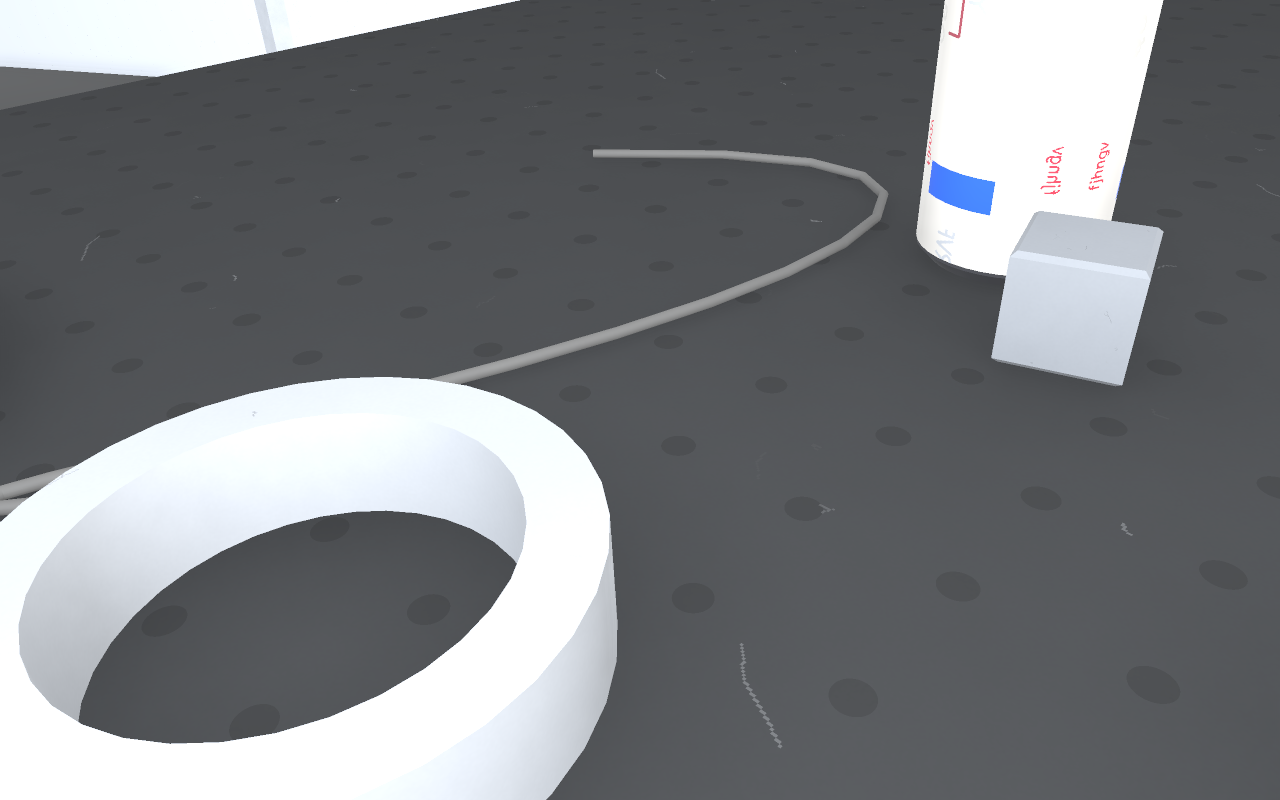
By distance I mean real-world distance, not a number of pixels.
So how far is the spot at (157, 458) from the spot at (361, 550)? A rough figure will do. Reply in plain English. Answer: Straight-line distance, the spot at (157, 458) to the spot at (361, 550): 4 cm.
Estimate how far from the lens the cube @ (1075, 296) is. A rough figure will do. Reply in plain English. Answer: The camera sees the cube @ (1075, 296) at a depth of 22 cm.
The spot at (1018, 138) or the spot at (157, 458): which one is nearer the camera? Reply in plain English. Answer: Of the spot at (157, 458) and the spot at (1018, 138), the one nearer the lens is the spot at (157, 458).
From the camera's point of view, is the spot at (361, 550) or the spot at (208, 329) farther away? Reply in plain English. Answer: In terms of distance to the camera, between the spot at (208, 329) and the spot at (361, 550) the larger belongs to the spot at (208, 329).
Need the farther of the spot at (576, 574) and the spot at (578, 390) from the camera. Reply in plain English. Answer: For the spot at (576, 574) versus the spot at (578, 390), the deeper object is the spot at (578, 390).
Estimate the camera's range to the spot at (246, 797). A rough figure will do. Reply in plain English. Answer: The distance from the camera to the spot at (246, 797) is 11 cm.
